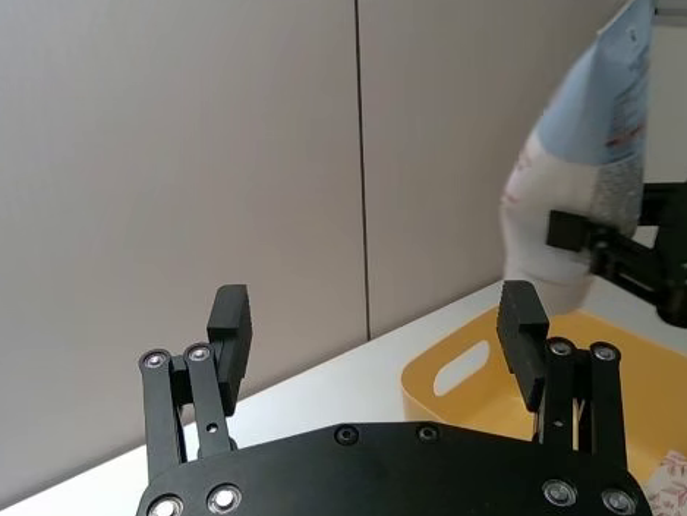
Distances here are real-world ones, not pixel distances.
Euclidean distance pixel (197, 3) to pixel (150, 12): 3.5 cm.
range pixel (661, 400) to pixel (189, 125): 45.4 cm.
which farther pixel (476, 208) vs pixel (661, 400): Pixel (476, 208).
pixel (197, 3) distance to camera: 41.0 cm.
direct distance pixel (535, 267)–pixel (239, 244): 32.4 cm.
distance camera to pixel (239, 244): 54.1 cm.
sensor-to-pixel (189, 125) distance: 45.4 cm.
